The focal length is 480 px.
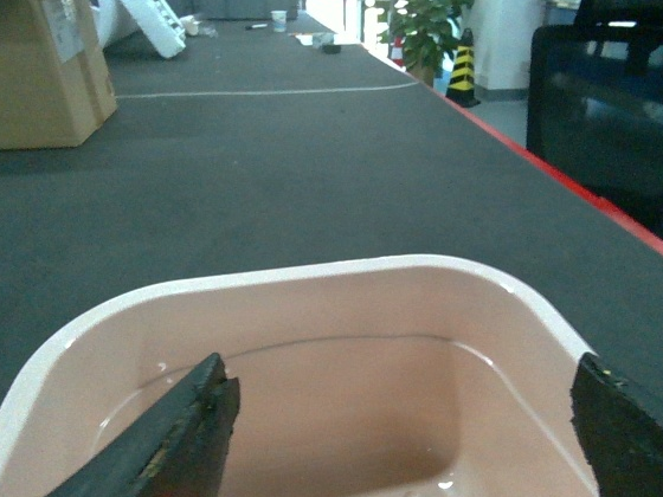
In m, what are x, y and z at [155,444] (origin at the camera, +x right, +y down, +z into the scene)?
(-0.026, 0.030, 0.072)

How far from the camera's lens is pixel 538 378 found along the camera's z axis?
21.7 centimetres

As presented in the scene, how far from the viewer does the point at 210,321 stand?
0.801 ft

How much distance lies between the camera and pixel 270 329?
9.94 inches

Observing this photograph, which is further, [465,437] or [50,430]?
[465,437]

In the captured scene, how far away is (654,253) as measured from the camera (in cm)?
54.9

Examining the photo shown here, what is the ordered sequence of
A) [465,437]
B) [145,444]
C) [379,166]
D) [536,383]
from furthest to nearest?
[379,166] > [465,437] > [536,383] > [145,444]

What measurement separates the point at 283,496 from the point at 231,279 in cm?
14.7

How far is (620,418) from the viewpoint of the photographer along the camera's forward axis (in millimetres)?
79

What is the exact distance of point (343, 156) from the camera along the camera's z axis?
0.83 metres

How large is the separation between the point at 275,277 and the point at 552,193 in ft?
1.93

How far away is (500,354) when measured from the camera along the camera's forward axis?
24.3 cm

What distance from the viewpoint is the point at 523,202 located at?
673 mm

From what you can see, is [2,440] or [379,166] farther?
[379,166]

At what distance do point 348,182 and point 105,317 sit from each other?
1.790 ft

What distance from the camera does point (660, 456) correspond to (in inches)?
2.74

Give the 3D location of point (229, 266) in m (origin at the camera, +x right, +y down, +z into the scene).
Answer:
(-0.113, 0.021, 0.534)

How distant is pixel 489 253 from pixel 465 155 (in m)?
0.33

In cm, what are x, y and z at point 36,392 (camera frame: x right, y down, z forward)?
(-11.2, 5.5, 18.5)

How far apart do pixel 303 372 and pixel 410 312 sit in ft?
0.23

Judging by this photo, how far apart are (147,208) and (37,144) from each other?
1.109ft

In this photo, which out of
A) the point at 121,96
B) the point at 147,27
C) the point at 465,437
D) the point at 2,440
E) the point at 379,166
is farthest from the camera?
the point at 147,27

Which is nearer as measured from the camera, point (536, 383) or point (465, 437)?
point (536, 383)
